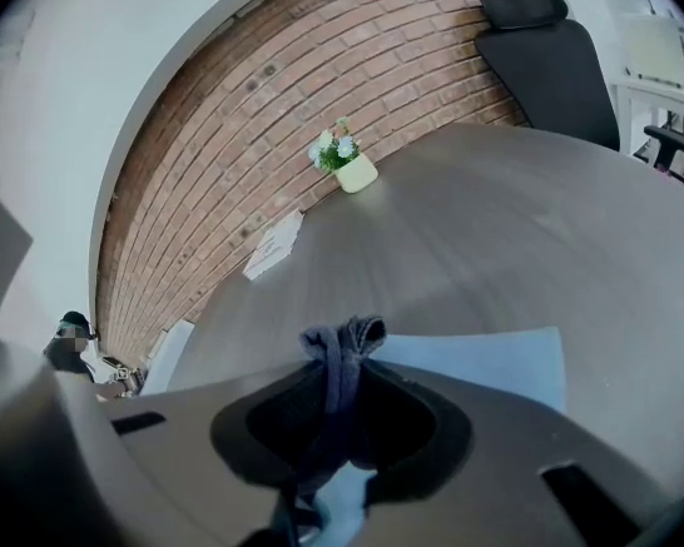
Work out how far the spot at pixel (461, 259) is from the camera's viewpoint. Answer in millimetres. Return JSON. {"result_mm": 177}
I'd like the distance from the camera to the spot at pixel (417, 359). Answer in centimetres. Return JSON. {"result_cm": 13.5}
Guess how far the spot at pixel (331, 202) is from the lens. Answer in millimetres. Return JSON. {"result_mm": 571}
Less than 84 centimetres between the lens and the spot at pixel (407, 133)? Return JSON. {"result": true}
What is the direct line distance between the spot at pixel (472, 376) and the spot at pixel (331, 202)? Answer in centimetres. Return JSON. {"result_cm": 56.6}
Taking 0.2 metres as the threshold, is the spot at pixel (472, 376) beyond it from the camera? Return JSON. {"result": false}
